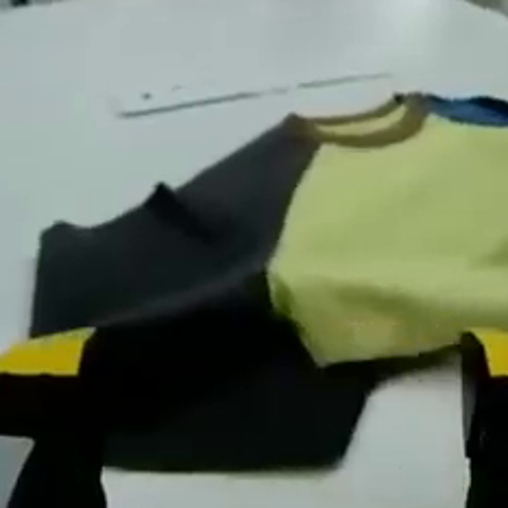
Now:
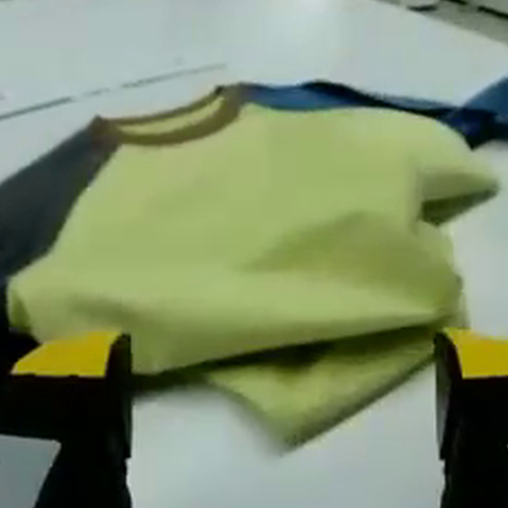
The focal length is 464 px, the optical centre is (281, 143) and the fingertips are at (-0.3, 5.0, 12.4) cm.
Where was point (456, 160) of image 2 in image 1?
out of view
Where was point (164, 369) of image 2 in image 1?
[422, 351]
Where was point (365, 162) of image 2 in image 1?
out of view
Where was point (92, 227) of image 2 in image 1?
[316, 221]
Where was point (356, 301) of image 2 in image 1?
out of view
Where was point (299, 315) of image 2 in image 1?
out of view
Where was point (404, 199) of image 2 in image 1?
out of view
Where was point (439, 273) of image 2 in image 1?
out of view
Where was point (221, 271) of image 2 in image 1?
[453, 265]
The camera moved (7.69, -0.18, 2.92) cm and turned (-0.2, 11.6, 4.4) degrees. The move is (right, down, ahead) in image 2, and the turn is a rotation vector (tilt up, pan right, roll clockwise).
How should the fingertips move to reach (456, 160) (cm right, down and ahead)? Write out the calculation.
Same point in image 1: out of view, so can't triangulate
Depth by eye ≈ 30.6 cm
Right of the camera ≈ 12.2 cm
Down from the camera ≈ 1.2 cm
Offset = (right, down, depth) - fingertips = (12.2, 1.2, 30.6) - (-0.3, 5.0, 12.4) = (12.5, -3.8, 18.2) cm
Would the fingertips close on that exact spot? no
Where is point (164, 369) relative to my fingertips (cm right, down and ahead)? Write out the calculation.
Same point in image 1: (422, 351)
Lens distortion: too large to triangulate
Depth by eye ≈ 16.8 cm
Right of the camera ≈ -4.7 cm
Down from the camera ≈ 9.2 cm
Offset = (right, down, depth) - fingertips = (-4.7, 9.2, 16.8) - (-0.3, 5.0, 12.4) = (-4.4, 4.2, 4.4) cm
Would the fingertips close on that exact spot? no
